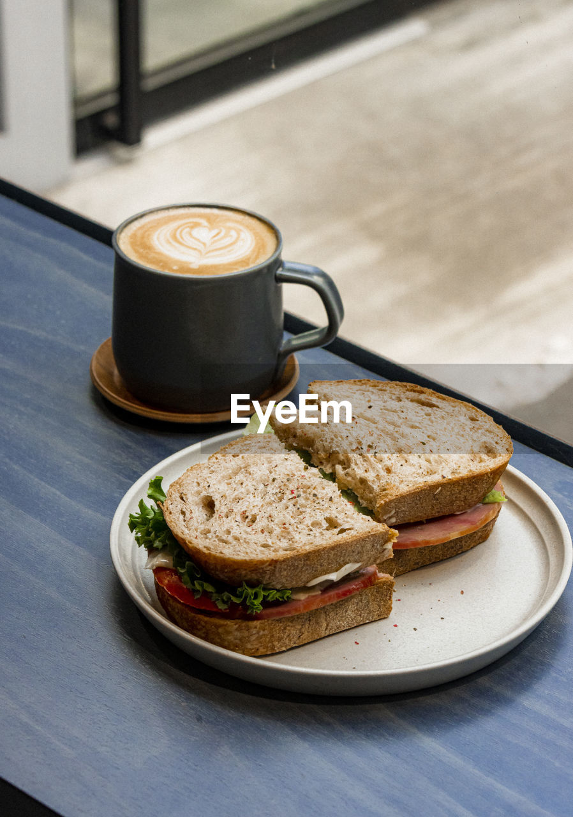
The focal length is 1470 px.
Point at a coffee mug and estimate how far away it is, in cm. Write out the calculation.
Pixel: (207, 306)
Opposite edges: (111, 322), (334, 284)
Size in pixels = √((334 − 111)² + (322 − 284)²) = 226 px
Physical size ≈ 11.5 cm
Distance from the camera = focal length × physical size ÷ size in pixels = 1470 × 11.5 ÷ 226 = 74.8 cm
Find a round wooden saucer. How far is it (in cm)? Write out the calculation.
Pixel: (132, 404)
Opposite edges: (93, 383), (284, 396)
Size in pixels = √((284 − 93)² + (396 − 383)²) = 191 px
Physical size ≈ 10.4 cm
Distance from the camera = focal length × physical size ÷ size in pixels = 1470 × 10.4 ÷ 191 = 80.0 cm
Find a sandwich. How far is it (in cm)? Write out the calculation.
Pixel: (263, 551)
Opposite edges: (131, 515), (391, 588)
Size in pixels = √((391 − 131)² + (588 − 515)²) = 270 px
Physical size ≈ 11.9 cm
Distance from the camera = focal length × physical size ÷ size in pixels = 1470 × 11.9 ÷ 270 = 64.8 cm
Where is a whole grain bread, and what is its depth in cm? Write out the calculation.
Pixel: (404, 449)
Opposite edges: (272, 419), (503, 470)
Size in pixels = √((503 − 272)² + (470 − 419)²) = 237 px
Physical size ≈ 11.6 cm
Distance from the camera = focal length × physical size ÷ size in pixels = 1470 × 11.6 ÷ 237 = 71.9 cm
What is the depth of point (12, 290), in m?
0.891
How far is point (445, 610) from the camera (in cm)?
66.3
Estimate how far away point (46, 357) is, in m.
0.837
